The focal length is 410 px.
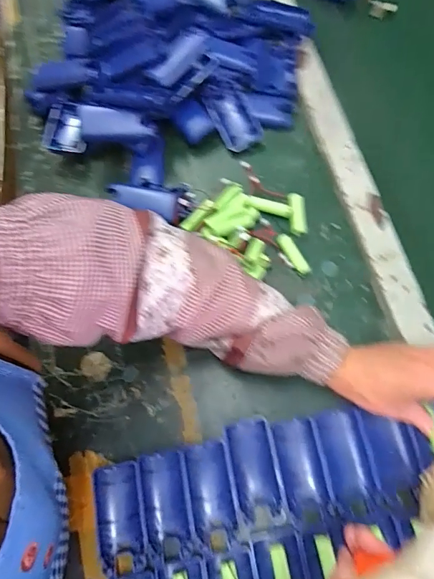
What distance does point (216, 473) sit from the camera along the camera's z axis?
1.350 ft

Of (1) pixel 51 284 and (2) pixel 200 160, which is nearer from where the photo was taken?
(1) pixel 51 284

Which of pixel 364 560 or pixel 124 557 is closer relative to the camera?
pixel 364 560

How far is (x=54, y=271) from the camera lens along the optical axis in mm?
286

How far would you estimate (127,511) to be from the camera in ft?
1.339

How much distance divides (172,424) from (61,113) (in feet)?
1.412

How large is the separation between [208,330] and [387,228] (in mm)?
270

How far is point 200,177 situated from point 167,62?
0.142m

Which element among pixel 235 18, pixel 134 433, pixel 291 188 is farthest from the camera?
pixel 235 18

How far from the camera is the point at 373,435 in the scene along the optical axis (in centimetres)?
41.3

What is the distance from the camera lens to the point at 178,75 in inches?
20.37

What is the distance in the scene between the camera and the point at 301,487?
0.402 metres

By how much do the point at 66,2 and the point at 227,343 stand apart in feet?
2.002

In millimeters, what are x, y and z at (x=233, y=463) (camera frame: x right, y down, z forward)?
(16, 173, 411)

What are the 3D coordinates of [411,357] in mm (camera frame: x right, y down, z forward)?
(179, 63, 381)

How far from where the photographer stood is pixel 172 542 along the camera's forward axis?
39.2 cm

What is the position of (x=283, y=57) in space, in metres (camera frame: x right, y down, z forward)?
(0.095, -0.328, 0.586)

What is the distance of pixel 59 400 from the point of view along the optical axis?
1.478 ft

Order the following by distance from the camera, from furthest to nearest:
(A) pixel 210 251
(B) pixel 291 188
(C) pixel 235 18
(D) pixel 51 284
(C) pixel 235 18 > (B) pixel 291 188 > (A) pixel 210 251 > (D) pixel 51 284

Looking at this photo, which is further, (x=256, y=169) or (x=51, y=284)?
(x=256, y=169)

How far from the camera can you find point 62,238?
11.41 inches

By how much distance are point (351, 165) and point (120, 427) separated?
418 millimetres

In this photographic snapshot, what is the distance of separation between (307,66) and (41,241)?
47.9 cm
